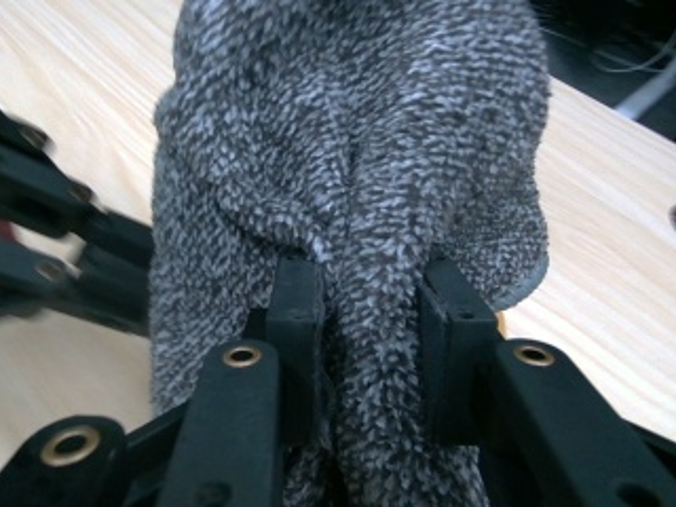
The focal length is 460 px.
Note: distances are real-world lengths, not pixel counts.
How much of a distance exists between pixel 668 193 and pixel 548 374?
14.42 inches

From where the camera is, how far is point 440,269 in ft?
0.29

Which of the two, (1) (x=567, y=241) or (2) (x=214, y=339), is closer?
(2) (x=214, y=339)

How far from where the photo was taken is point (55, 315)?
0.22 meters

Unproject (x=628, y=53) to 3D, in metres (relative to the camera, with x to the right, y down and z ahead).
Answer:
(1.105, -0.761, 1.775)

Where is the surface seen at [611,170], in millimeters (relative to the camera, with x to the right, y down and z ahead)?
(208, -64, 356)

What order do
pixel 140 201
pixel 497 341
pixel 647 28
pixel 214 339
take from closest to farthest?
1. pixel 497 341
2. pixel 214 339
3. pixel 140 201
4. pixel 647 28

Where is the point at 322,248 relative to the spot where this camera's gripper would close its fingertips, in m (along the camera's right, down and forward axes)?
(-0.008, -0.007, -0.022)

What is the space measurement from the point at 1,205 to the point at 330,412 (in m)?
0.12

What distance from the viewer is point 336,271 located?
0.293 ft

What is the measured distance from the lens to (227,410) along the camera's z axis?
5.8 cm

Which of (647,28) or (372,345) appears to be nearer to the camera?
(372,345)

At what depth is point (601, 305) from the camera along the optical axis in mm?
279

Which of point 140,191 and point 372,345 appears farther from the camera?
point 140,191

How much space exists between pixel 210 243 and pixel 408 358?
0.05 m

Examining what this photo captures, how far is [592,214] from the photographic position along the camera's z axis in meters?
0.32

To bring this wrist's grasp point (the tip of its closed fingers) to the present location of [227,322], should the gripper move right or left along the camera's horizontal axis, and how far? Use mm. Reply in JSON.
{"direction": "left", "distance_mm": 28}

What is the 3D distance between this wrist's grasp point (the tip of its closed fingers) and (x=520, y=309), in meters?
0.19

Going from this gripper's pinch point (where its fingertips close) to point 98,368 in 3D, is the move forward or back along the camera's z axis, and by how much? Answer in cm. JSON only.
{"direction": "forward", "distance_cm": 9.6}

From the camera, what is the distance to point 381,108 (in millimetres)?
92

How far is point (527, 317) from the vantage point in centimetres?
26.4

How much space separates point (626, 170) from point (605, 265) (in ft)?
0.35

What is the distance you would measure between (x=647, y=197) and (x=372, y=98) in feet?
1.10

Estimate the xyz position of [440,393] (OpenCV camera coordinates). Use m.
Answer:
(0.017, 0.023, 0.077)

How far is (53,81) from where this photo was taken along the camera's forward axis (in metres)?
0.31

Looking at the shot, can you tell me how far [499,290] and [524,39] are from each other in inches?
2.42

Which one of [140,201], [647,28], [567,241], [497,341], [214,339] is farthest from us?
[647,28]
